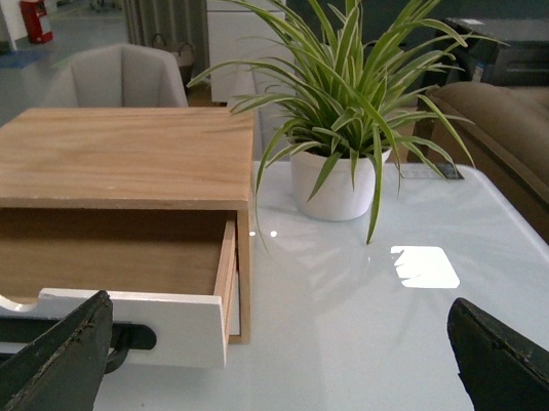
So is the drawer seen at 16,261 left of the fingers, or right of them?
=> left
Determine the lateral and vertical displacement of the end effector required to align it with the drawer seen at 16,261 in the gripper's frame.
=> left by 26.0 cm, then down by 19.4 cm
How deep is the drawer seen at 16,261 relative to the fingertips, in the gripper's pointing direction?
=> 28.3 cm
